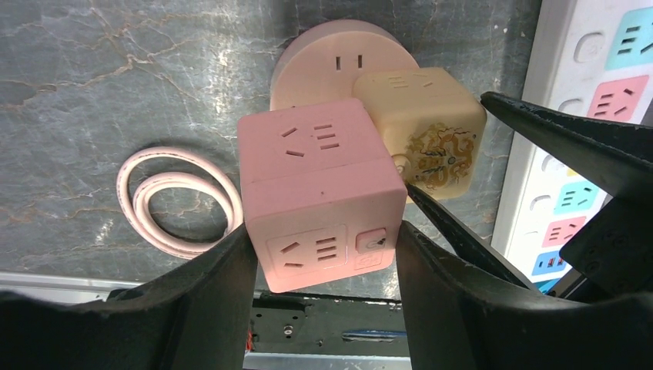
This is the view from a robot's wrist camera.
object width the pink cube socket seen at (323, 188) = 5.6 centimeters.
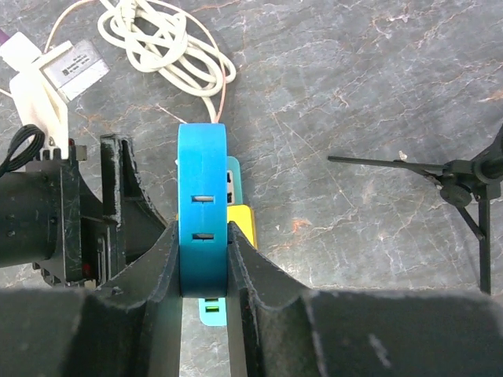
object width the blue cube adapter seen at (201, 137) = 1.6 centimeters.
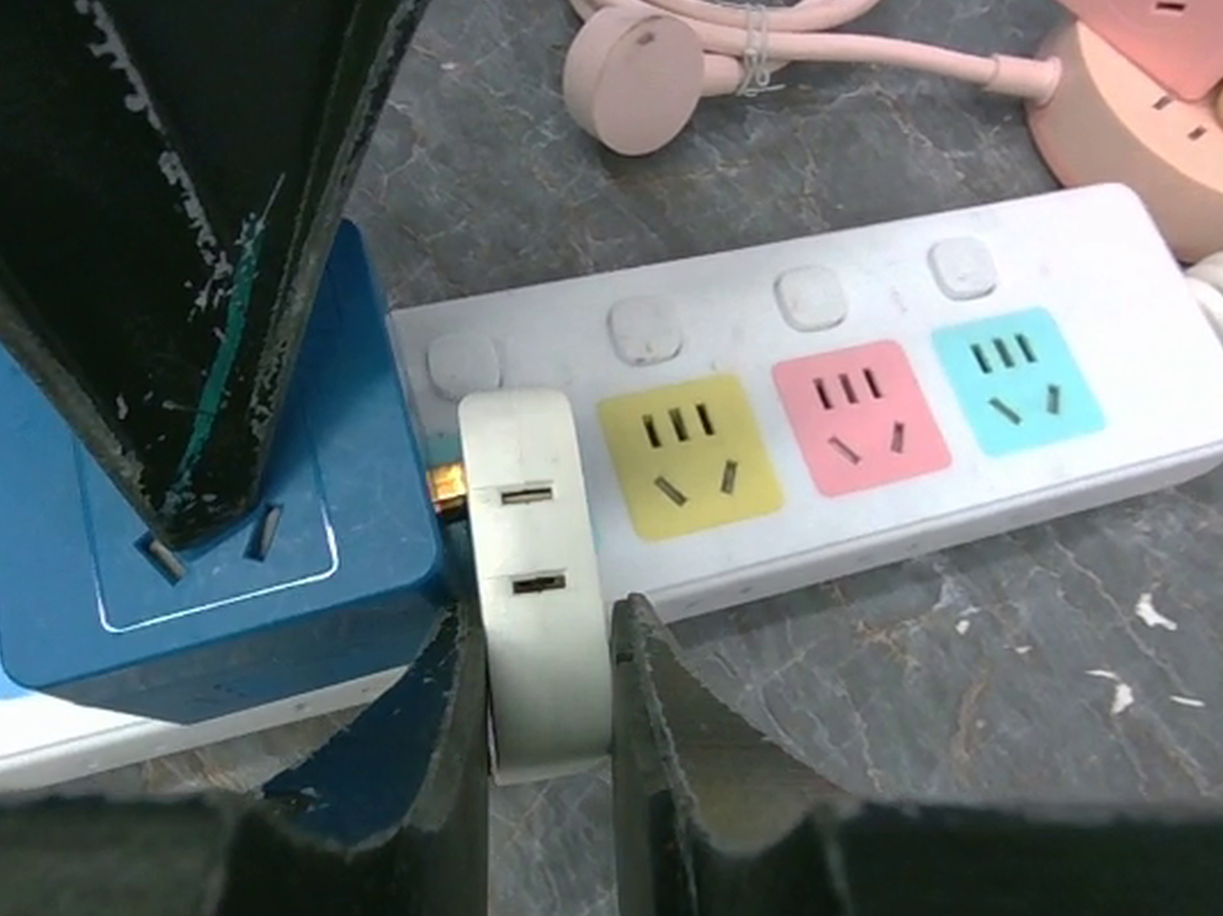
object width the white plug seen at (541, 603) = 1.6 centimeters.
